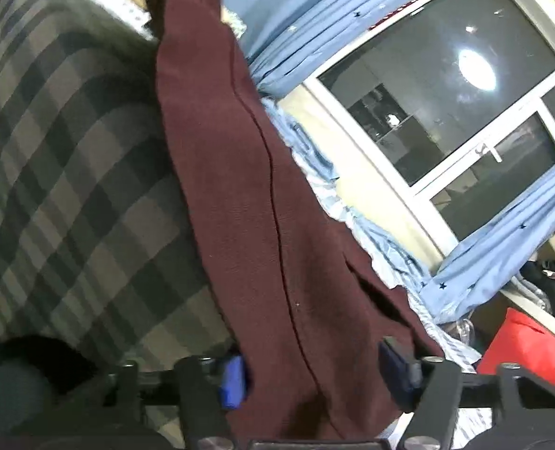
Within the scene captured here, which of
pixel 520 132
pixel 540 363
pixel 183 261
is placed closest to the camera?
pixel 183 261

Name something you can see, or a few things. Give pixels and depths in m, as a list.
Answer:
- sheet (56, 170): 0.206 m

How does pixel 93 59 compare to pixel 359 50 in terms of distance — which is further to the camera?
pixel 359 50

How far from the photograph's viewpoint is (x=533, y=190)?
1.351m

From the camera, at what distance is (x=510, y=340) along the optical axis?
27.94 inches

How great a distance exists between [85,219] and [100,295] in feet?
0.169

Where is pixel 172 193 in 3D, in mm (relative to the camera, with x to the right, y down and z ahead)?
(-61, -19, 198)

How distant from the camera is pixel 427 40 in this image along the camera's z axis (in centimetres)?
163.5

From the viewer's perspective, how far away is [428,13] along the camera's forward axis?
1.609 m

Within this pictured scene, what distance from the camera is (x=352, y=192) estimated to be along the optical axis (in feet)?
5.492

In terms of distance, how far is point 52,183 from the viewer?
0.208 meters

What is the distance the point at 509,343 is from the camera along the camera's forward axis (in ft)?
2.325

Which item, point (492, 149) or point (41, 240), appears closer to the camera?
point (41, 240)

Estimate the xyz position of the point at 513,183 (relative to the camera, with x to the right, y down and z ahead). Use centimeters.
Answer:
(126.9, -26.1, 159.7)

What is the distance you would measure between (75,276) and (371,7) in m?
1.669

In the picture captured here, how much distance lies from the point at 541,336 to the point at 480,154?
1240mm

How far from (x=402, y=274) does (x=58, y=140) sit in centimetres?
135.6

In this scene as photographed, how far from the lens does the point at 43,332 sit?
231 millimetres
